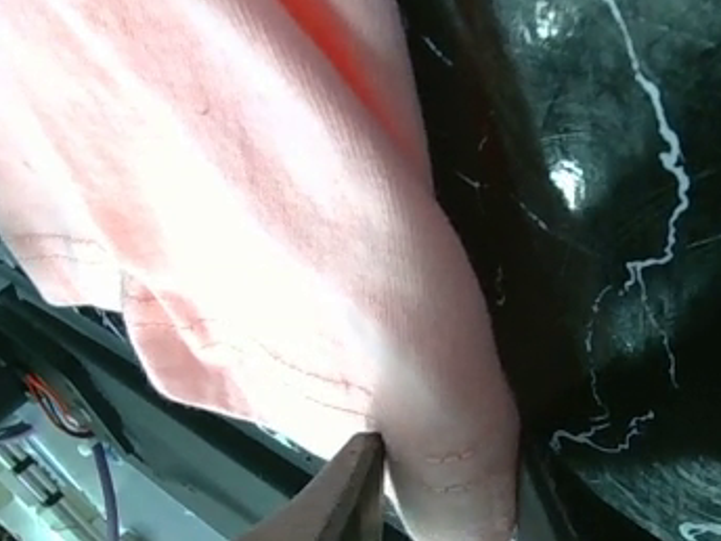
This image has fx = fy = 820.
### From where this photo was taken, how far away is the point at [189, 368]? Round it.
approx. 19 cm

### From where this photo was taken, how far away is the point at [86, 61]? Round it.
approx. 13 cm

### From where this photo was taken, how far away is the point at [405, 5]? Round it.
approx. 10 cm

### From where this photo was taken, how far away is the point at [636, 298]? Round it.
approx. 10 cm

### From where this photo was taken, how far away is the point at [485, 388]? Round it.
approx. 12 cm

### From where this photo was taken, how far away is the point at [363, 284]? Round it.
approx. 11 cm

### What's the depth to the point at [185, 74]? Round it.
approx. 11 cm

